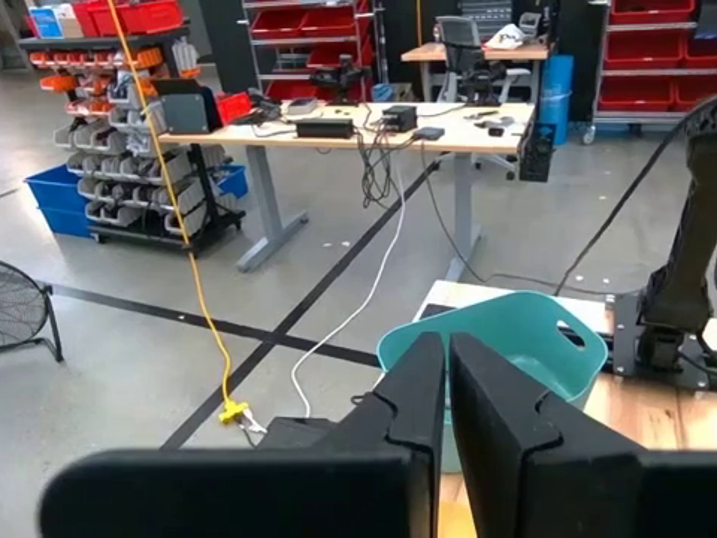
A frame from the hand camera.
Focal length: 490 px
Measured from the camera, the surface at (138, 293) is 2.79m away.
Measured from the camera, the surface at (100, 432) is 1.93m away.
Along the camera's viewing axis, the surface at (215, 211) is 3.17m out.
